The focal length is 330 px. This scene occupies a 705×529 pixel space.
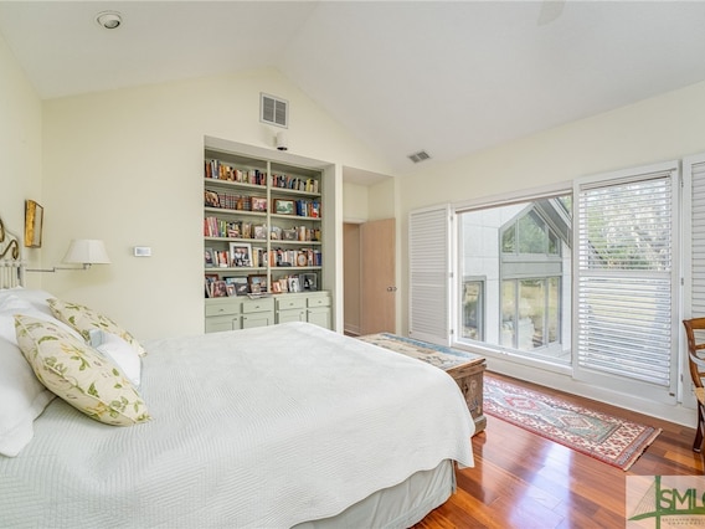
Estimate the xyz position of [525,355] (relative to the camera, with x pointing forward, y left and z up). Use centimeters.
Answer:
(364, -192, -101)

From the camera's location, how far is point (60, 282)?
2.87 metres

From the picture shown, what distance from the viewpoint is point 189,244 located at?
339cm

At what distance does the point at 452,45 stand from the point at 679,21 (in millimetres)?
1497

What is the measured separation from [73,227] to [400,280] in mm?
3835

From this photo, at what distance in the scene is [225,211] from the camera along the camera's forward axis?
12.8 ft

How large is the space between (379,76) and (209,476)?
3663 millimetres

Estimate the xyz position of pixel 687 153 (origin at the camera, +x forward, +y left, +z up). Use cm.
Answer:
(251, -257, 85)

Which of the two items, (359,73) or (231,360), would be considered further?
(359,73)

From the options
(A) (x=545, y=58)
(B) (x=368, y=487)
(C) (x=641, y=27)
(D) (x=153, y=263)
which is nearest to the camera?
(B) (x=368, y=487)

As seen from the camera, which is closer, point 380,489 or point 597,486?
point 380,489

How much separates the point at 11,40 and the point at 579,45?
3846 mm

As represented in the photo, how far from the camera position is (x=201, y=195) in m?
3.45

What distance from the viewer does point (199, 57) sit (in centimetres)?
304

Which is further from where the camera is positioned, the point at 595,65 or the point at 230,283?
the point at 230,283

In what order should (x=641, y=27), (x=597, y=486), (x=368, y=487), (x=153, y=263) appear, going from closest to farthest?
(x=368, y=487) < (x=597, y=486) < (x=641, y=27) < (x=153, y=263)

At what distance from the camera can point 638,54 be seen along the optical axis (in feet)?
7.88

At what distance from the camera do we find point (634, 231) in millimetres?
2749

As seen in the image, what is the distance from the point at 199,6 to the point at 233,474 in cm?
286

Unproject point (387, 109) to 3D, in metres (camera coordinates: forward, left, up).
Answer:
(3.87, -0.42, 1.81)

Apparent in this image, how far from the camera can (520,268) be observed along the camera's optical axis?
5.16m

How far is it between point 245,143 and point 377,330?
3255 millimetres

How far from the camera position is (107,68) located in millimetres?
2665
